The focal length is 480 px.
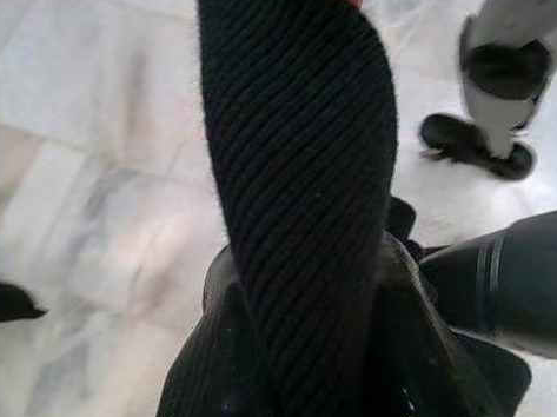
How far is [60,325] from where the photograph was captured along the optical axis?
94.7cm

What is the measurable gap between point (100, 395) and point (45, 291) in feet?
0.789

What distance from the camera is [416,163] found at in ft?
2.753

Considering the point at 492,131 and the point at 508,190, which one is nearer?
the point at 492,131

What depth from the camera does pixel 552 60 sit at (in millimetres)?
454

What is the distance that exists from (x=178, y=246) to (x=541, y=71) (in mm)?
672

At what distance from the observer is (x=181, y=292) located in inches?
35.55

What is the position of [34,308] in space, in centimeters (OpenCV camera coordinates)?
(-49.0, 20.0, 94.2)

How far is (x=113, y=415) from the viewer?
2.952 ft

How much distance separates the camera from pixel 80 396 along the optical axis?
0.919 metres

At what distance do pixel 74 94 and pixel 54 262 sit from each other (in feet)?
1.154

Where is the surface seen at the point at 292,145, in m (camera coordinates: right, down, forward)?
(0.002, -0.007, 0.058)

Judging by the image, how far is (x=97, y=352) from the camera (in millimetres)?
923

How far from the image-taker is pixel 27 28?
1.054m

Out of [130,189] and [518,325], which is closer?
[518,325]

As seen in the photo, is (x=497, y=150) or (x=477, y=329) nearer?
(x=477, y=329)

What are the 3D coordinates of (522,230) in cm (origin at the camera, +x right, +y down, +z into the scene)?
(14.9, 1.4, 29.3)

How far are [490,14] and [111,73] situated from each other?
2.599ft

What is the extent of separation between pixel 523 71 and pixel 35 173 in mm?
926

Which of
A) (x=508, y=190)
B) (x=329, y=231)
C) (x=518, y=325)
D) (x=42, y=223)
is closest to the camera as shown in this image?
(x=329, y=231)

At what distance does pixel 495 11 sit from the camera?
1.335 feet

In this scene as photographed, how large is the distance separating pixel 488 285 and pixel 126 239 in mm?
775

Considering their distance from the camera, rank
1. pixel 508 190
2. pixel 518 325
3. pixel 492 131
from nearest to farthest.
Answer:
1. pixel 518 325
2. pixel 492 131
3. pixel 508 190
